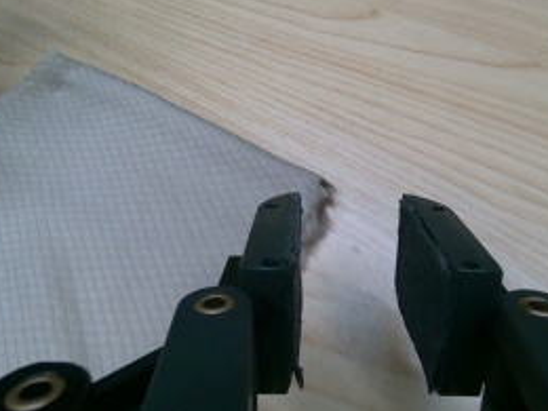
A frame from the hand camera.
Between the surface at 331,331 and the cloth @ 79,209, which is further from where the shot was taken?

the cloth @ 79,209

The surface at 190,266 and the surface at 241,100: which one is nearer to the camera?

the surface at 190,266

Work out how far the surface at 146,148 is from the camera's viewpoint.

about 16.6cm

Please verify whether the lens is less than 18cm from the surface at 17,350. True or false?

true

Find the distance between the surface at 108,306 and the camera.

about 13.6cm

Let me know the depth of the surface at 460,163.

about 14.1cm

